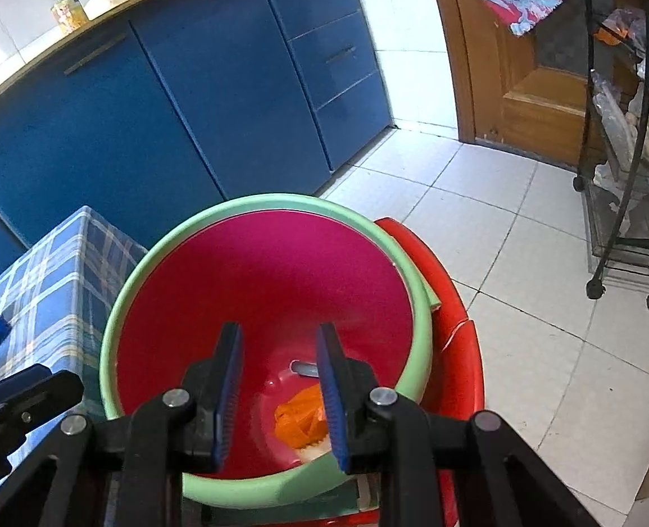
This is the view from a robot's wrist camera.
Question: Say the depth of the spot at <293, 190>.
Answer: 1059 mm

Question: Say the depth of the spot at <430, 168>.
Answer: 1114 mm

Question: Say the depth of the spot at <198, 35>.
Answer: 637 mm

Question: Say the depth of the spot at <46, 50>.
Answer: 408 mm

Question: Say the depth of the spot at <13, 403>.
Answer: 96 mm

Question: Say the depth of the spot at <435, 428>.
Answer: 76 mm

